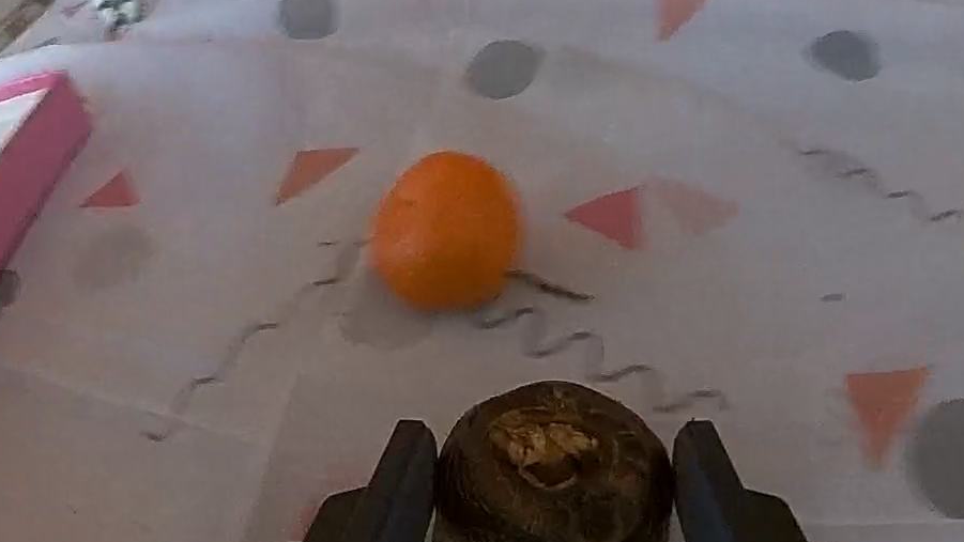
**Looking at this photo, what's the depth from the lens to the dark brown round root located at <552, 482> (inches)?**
4.1 in

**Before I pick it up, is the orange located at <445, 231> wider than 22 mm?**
yes

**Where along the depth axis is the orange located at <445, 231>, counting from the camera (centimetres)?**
15.1 cm

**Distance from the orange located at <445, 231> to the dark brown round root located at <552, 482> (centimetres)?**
6.9 cm

